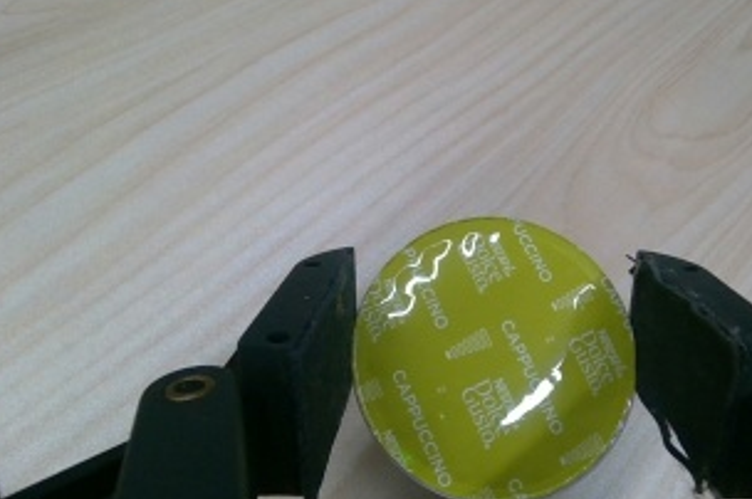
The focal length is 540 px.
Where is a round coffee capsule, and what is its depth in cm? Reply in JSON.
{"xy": [495, 352], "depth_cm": 9.3}
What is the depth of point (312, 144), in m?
0.164
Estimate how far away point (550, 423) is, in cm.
8.9
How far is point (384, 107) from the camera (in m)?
0.175
